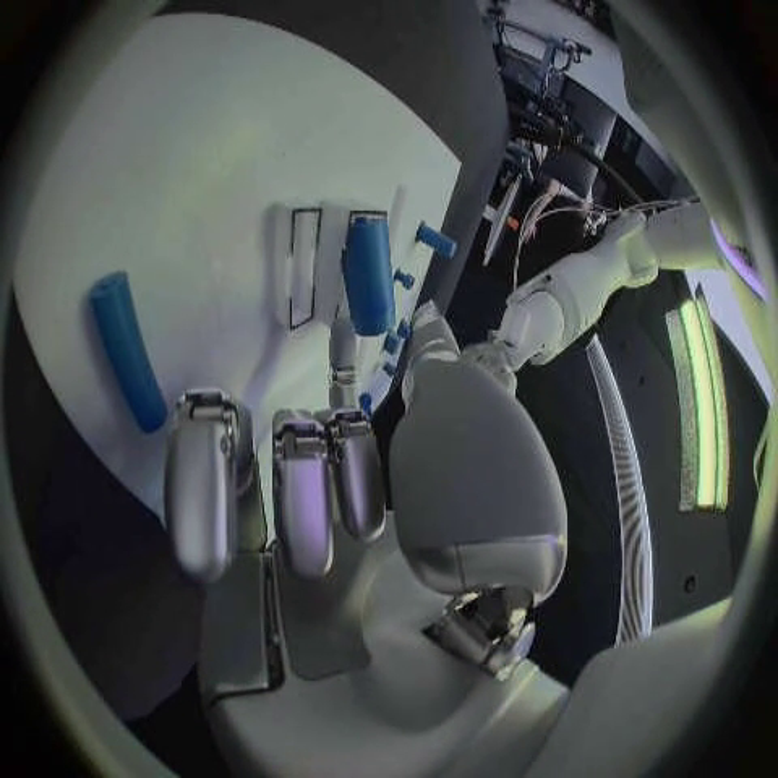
Prompt: 2 inches of clearance, enough for the blue cylinder?
Response: Yes.

Prompt: The blue cylinder is how far from the camera, in inches? A rough figure will do. Number only.
Response: 5

